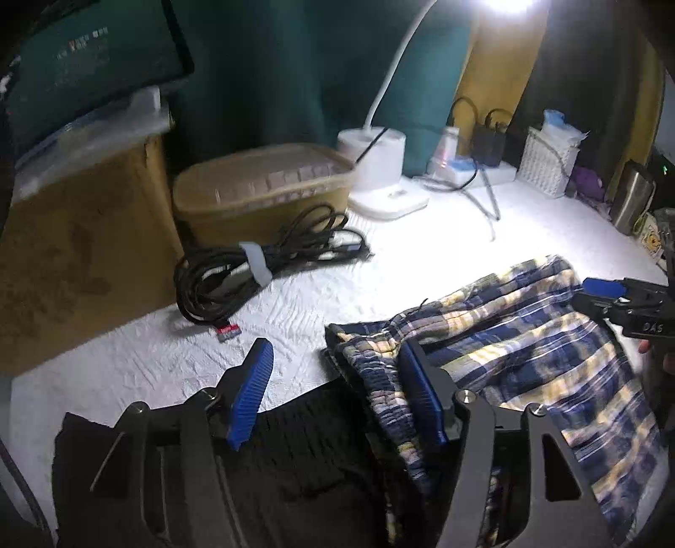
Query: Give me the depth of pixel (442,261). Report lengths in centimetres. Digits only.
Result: 21.9
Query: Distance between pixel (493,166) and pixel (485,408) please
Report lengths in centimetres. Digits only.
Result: 43.0
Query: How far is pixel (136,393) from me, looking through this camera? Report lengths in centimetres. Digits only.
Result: 11.8
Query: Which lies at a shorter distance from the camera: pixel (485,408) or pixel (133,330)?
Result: pixel (485,408)
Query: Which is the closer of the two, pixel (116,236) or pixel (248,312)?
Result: pixel (116,236)
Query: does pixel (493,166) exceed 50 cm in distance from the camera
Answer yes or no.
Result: no
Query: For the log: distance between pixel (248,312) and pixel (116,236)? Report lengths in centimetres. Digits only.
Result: 10.4
